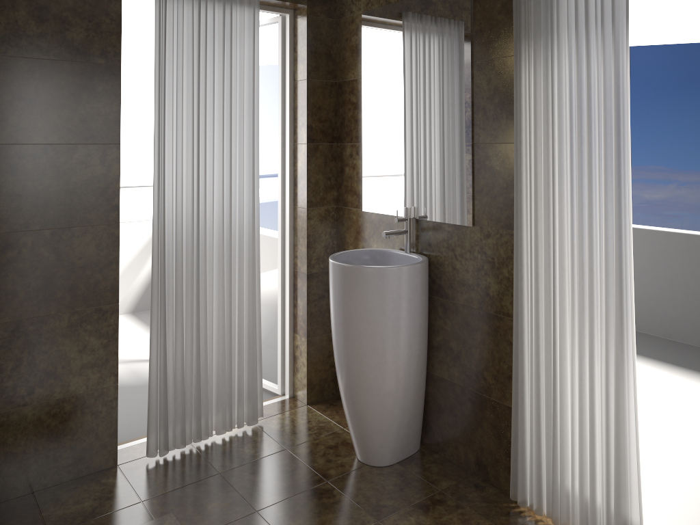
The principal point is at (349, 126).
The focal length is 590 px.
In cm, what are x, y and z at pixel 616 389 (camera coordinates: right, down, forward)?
(90, 89, 199)

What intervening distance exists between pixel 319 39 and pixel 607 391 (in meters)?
2.19

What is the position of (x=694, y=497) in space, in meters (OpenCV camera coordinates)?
(1.41, 1.52, 2.42)

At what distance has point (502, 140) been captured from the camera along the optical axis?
246 cm

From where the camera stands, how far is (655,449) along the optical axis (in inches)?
110

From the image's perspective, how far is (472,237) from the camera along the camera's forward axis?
2.57 meters

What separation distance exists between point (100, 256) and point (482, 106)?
70.6 inches

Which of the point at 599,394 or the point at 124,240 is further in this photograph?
the point at 124,240

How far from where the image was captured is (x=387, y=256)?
291 cm

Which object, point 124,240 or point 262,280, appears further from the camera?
point 124,240

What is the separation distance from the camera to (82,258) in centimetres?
256

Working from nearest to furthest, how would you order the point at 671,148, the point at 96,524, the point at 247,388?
the point at 96,524
the point at 247,388
the point at 671,148

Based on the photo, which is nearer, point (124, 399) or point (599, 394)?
point (599, 394)

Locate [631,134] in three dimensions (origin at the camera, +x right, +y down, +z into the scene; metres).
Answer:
(7.22, 0.20, 15.13)

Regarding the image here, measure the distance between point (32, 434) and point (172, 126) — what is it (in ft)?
4.57

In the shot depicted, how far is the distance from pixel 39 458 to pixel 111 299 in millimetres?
669

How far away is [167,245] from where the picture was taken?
2.75 metres

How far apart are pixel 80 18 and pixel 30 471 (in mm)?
1894

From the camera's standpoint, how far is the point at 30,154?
2446 mm

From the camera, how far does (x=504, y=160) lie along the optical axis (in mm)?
2445

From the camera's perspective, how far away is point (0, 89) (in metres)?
2.38

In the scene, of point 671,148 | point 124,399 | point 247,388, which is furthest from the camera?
point 671,148

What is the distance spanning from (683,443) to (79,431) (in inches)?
110
